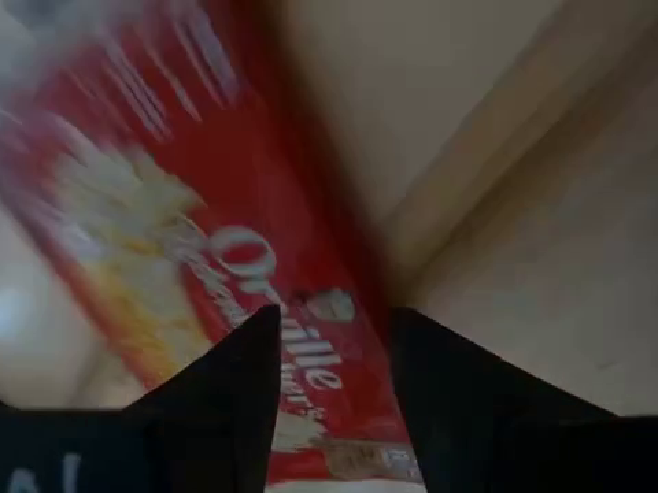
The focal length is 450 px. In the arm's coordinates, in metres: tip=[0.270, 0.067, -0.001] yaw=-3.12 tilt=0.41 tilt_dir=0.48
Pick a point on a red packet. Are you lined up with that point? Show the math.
Red packet: pixel (202, 275)
Spot straight below the gripper: (342, 324)
Gap right in the picture ≈ -0.041 m
Gap up in the picture ≈ 0.005 m
Picture right, in the arm's axes = (cos(yaw), sin(yaw)) = (cos(-3.12), sin(-3.12)) = (-1.000, -0.022)
Picture up, in the arm's axes = (-sin(yaw), cos(yaw)) = (0.022, -1.000)
Move = gap right × picture right + gap up × picture up = -0.041 × (-1.000, -0.022) + 0.005 × (0.022, -1.000) = (0.041, -0.004) m
New position = tip + move = (0.270, 0.067) + (0.041, -0.004) = (0.311, 0.063) m
Length of the move = √(0.041² + (-0.004)²) = 0.041 m
Lined up (within 0.02 m)? 0.041 ≥ 0.02, so no
